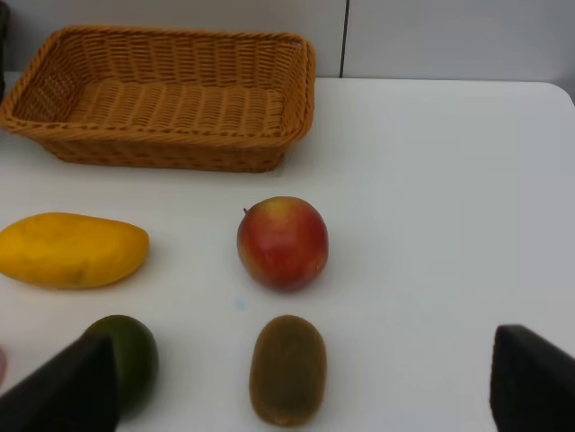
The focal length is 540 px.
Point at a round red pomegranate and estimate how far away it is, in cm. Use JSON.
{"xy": [283, 244], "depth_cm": 41.3}
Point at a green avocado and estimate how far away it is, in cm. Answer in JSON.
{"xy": [126, 360], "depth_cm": 36.7}
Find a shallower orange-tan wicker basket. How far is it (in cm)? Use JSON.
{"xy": [172, 149], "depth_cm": 52.3}
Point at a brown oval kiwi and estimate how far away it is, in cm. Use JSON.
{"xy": [287, 369], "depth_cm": 36.8}
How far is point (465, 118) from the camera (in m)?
0.632
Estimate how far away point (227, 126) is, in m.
0.606
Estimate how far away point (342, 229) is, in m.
0.508
